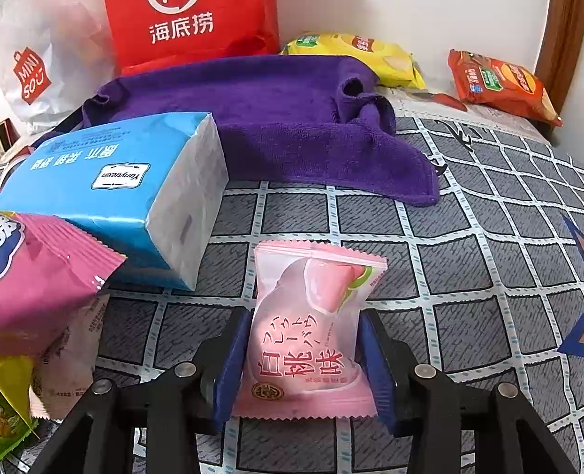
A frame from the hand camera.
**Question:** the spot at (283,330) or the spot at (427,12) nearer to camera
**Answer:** the spot at (283,330)

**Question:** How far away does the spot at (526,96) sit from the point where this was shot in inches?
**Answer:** 10.9 inches

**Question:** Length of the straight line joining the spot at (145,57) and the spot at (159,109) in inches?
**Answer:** 4.6 inches

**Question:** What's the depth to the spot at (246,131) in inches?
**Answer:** 6.4 inches

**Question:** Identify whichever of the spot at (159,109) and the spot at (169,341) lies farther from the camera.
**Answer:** the spot at (159,109)

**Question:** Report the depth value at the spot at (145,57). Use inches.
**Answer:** 12.1 inches

